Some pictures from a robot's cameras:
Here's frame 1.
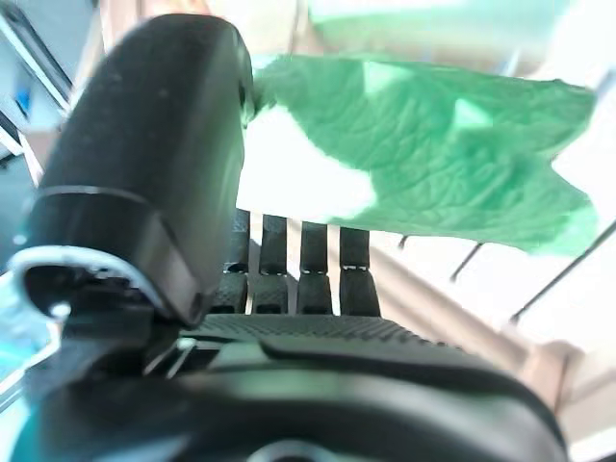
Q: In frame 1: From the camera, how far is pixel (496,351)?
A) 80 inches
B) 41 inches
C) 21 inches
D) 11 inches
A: D) 11 inches
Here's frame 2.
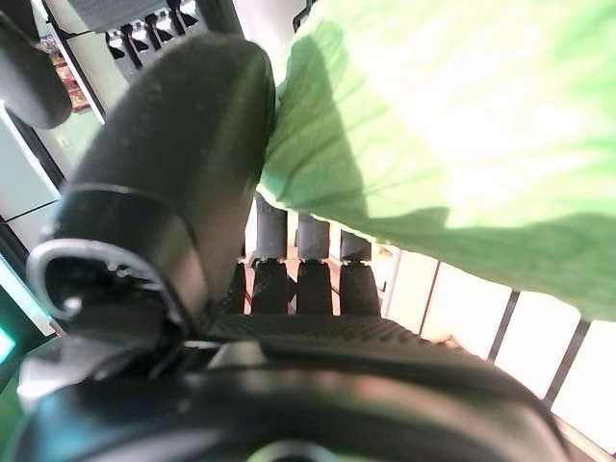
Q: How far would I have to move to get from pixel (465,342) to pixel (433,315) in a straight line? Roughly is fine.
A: 2 inches
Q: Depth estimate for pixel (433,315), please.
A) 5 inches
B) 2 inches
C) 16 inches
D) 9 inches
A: C) 16 inches
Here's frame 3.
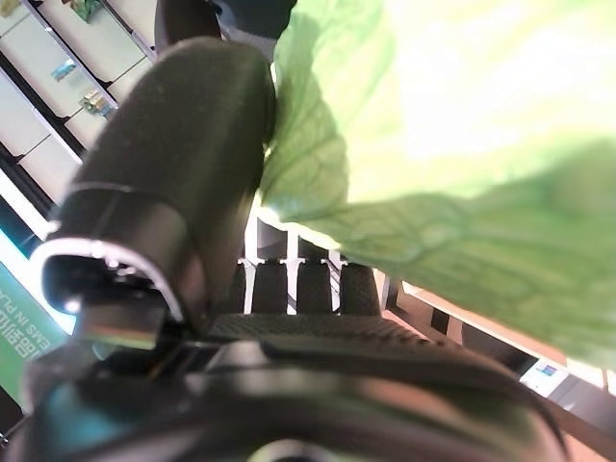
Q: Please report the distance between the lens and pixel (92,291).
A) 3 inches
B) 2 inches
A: B) 2 inches
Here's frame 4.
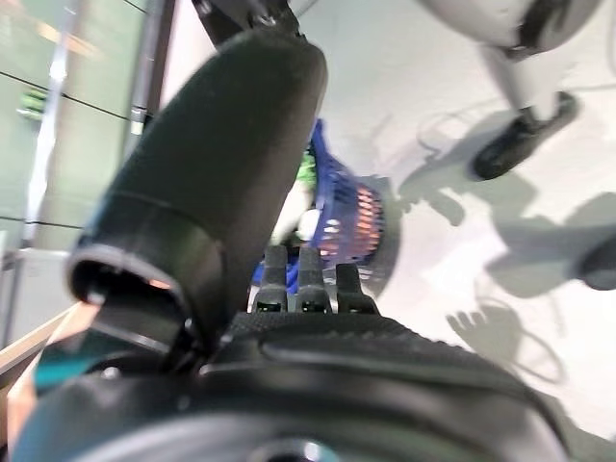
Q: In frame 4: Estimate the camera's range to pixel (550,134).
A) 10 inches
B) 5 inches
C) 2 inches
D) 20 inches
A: D) 20 inches
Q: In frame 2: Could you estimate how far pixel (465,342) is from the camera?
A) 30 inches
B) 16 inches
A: B) 16 inches
